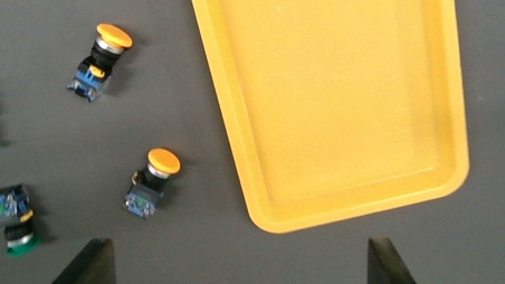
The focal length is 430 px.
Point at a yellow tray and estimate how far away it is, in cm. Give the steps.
Pixel: (326, 18)
Opposite edges: (218, 95), (457, 41)
Size in pixels = sqrt((457 - 218)^2 + (95 - 41)^2) = 245 px
Real size: about 26.4 cm
Distance = focal length * real size / size in pixels = 430 * 26.4 / 245 = 46.3 cm
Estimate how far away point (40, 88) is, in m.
0.49
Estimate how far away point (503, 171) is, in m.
0.54
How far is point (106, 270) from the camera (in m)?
0.15
